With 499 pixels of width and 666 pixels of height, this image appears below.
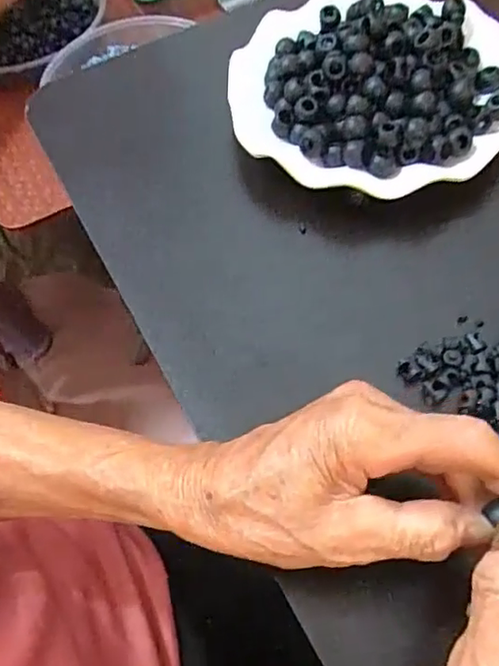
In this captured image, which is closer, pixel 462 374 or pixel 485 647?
pixel 485 647

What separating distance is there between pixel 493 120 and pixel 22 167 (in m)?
0.58

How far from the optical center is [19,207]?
696 mm

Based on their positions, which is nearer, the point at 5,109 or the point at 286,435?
the point at 286,435

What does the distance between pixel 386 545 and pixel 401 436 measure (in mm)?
40

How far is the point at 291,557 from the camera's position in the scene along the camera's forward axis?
0.21m

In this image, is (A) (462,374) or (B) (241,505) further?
(A) (462,374)

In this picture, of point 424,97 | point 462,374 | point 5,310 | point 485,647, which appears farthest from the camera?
point 5,310

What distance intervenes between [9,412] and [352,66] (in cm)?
27.4

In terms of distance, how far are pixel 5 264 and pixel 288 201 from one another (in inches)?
25.25

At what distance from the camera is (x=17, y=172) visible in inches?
29.36

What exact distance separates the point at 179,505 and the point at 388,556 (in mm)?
84

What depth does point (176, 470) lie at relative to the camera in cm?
24.8

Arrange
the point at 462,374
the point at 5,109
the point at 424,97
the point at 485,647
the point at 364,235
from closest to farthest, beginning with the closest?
1. the point at 485,647
2. the point at 462,374
3. the point at 424,97
4. the point at 364,235
5. the point at 5,109

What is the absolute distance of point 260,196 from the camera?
413 mm

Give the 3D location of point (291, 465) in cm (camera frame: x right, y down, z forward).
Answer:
(1.5, 4.9, 21.3)

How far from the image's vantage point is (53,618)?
0.995ft

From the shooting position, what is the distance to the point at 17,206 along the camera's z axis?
697mm

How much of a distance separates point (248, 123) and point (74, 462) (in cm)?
23.7

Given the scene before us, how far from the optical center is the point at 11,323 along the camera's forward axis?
1118mm

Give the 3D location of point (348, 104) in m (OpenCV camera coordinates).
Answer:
(0.058, -0.132, 0.358)

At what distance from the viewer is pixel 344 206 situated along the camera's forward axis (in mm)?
363

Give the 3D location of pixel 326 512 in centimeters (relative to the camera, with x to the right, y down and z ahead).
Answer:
(2.8, 6.5, 21.0)
